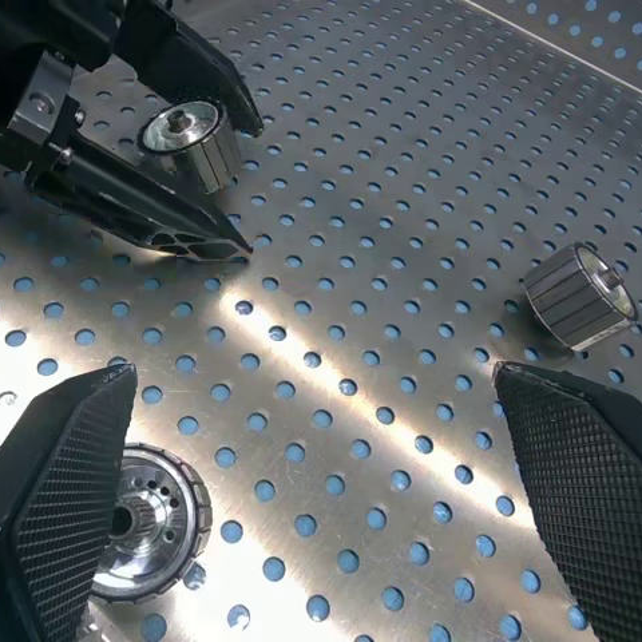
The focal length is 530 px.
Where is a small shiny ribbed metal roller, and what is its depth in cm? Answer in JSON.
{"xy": [578, 294], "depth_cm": 19.7}
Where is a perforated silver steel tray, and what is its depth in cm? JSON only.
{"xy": [436, 150], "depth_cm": 27.4}
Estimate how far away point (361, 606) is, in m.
0.151
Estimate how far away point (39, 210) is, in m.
0.204
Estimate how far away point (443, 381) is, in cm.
19.8
